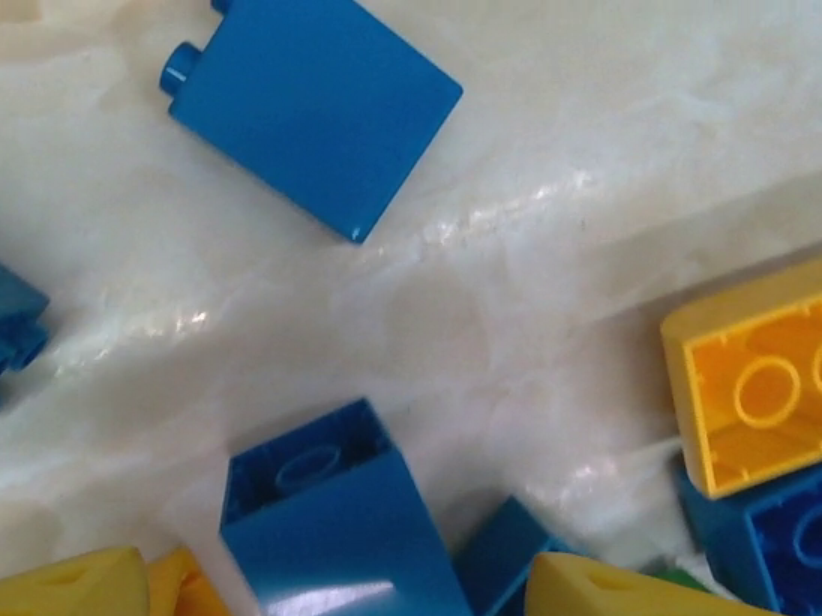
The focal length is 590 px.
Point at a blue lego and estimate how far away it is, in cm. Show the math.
Location: (335, 562)
Endpoints: (257, 598), (429, 518)
Apparent span = sqrt((429 - 257)**2 + (598 - 518)**2) = 190 px
True span ~ 3.0 cm
Distance = focal length * true span / apparent span = 590 * 3.0 / 190 = 9.3 cm
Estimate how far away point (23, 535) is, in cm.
12.2
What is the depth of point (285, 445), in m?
0.120
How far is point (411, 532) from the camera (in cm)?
9.5
